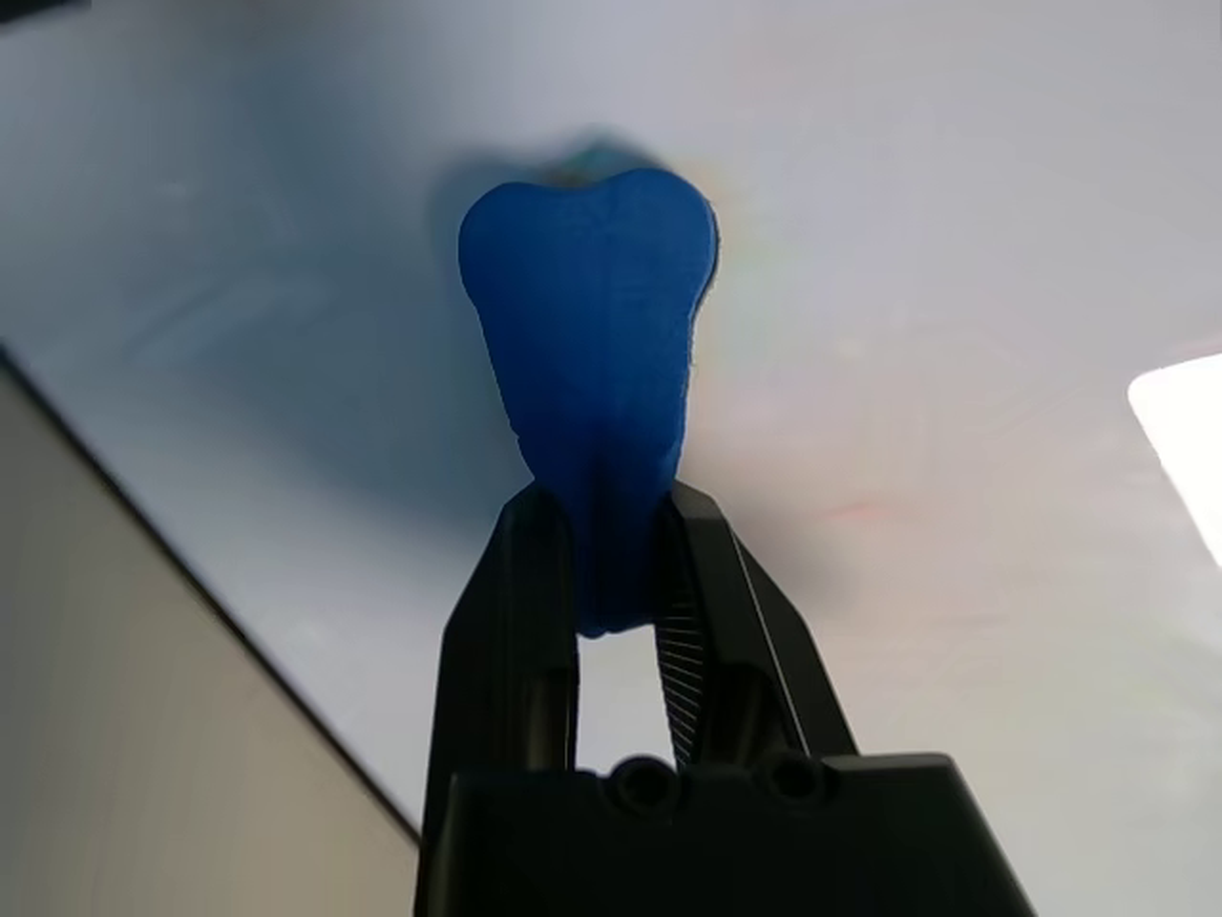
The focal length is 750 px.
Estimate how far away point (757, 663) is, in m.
0.088
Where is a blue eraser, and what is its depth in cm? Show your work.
Location: (587, 277)
Edges: (581, 187), (631, 627)
Apparent size = √((631 − 581)² + (627 − 187)²) = 443 px
Actual size ≈ 7.1 cm
Depth = focal length × actual size / apparent size = 750 × 7.1 / 443 = 12.0 cm
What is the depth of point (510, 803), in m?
0.064
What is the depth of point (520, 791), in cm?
6.4
